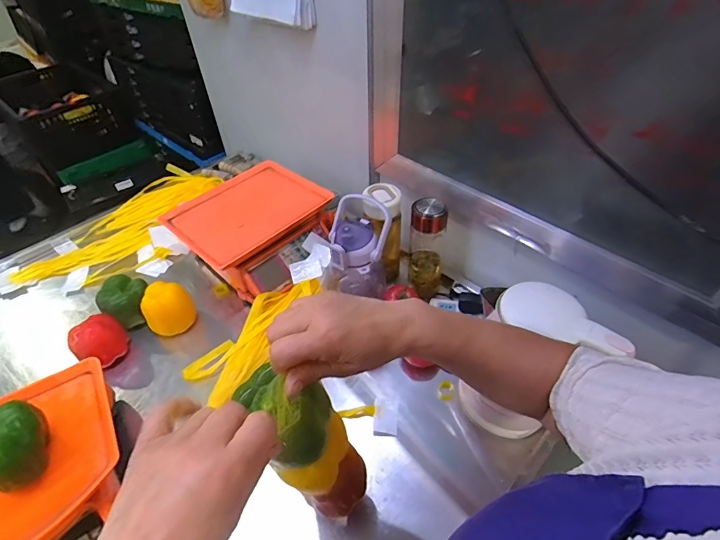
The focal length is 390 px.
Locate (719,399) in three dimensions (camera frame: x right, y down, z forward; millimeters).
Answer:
(207, 75, 227)

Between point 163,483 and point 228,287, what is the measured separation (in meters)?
0.65

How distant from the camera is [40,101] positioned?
2198 mm

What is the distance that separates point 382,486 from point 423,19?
0.73 meters

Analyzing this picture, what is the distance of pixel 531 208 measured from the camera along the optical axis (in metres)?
0.91

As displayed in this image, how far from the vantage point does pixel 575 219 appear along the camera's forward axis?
833 millimetres

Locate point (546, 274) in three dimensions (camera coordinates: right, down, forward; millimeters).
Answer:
(331, 8, 702)

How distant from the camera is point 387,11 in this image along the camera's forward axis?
0.63 meters

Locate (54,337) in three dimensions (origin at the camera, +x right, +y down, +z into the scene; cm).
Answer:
(-61.5, 13.7, 79.4)

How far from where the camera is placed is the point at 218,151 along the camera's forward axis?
1449 millimetres

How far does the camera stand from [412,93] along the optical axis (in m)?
0.79

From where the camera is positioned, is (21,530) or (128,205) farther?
(128,205)

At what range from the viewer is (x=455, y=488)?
0.61 m

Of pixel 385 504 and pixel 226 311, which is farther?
pixel 226 311

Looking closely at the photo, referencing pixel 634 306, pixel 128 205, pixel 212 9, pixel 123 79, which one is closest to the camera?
pixel 634 306

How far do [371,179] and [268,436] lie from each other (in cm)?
70.1

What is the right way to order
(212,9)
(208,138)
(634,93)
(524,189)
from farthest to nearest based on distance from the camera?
(208,138), (212,9), (524,189), (634,93)

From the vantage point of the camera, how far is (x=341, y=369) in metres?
0.34

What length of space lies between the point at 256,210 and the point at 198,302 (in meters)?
0.24

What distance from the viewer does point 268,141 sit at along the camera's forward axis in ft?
3.85

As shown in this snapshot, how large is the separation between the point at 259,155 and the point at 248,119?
0.11 metres

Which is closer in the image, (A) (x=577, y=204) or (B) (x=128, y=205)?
(A) (x=577, y=204)

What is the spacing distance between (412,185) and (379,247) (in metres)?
0.19
